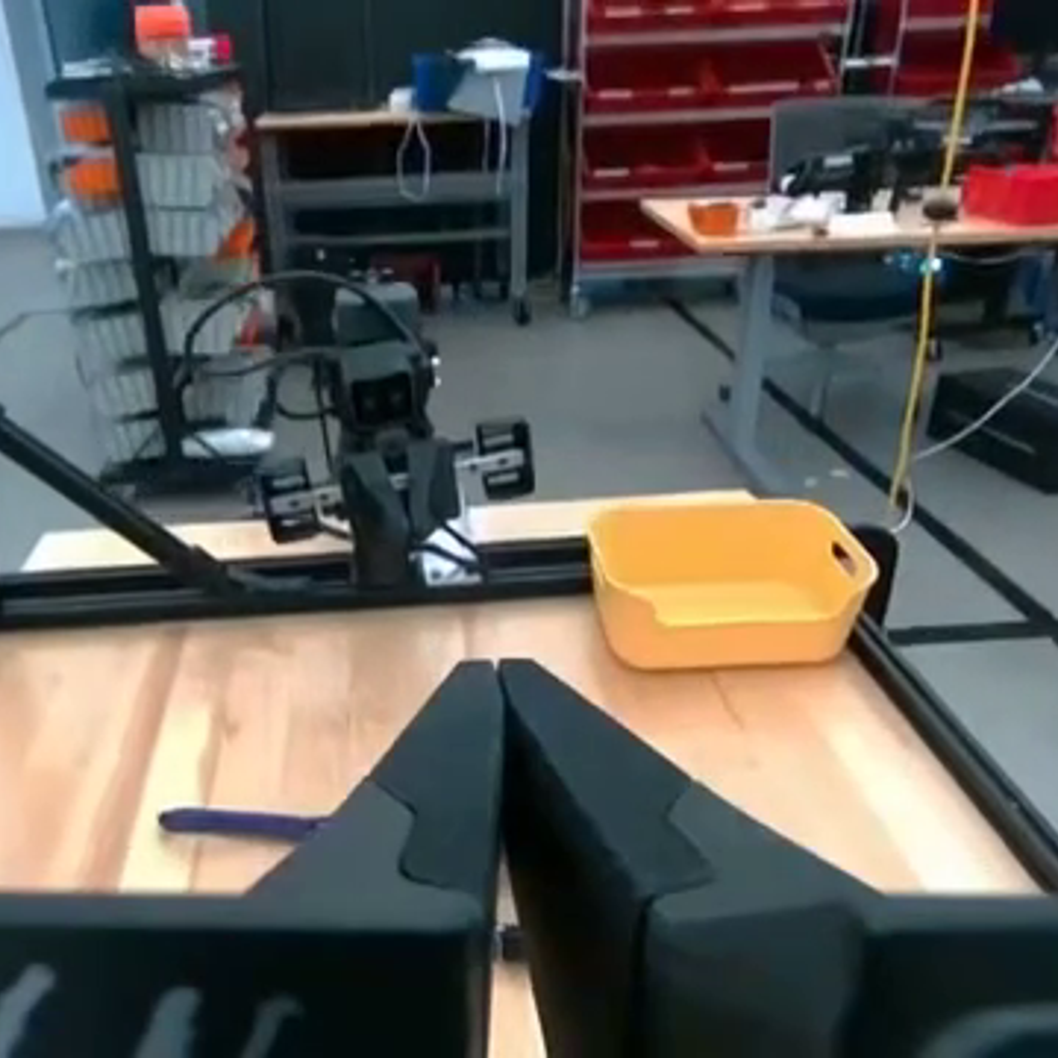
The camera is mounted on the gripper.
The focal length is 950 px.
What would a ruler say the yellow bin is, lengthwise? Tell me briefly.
The longest measurement of the yellow bin is around 20.4 centimetres.
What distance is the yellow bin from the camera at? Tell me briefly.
From the viewpoint of this photo, the yellow bin is 80.1 centimetres away.
